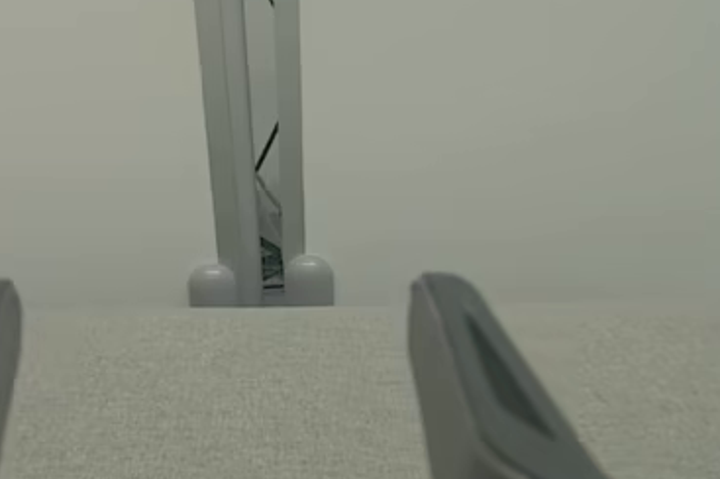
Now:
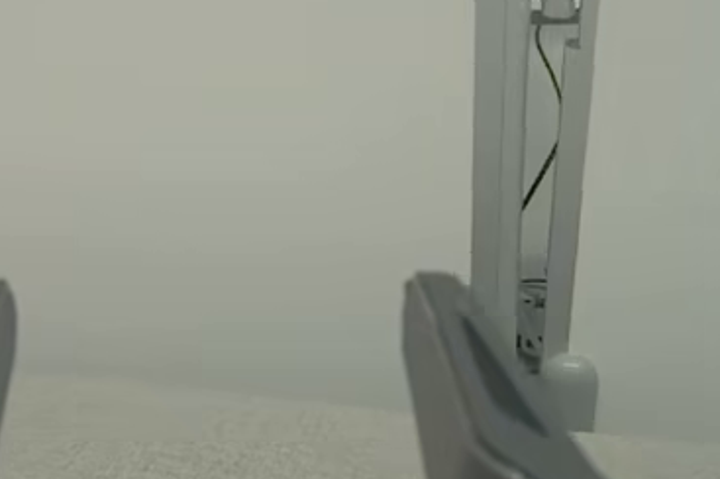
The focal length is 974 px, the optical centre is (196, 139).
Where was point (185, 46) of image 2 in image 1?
out of view
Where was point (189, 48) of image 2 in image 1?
out of view
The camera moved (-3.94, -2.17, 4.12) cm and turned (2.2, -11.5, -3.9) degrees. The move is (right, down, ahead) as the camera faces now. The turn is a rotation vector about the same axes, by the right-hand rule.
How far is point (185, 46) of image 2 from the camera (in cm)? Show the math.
Same point in image 1: out of view, so can't triangulate
Depth ≈ 67.3 cm
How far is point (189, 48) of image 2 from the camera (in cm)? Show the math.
Same point in image 1: out of view, so can't triangulate
Depth ≈ 67.3 cm
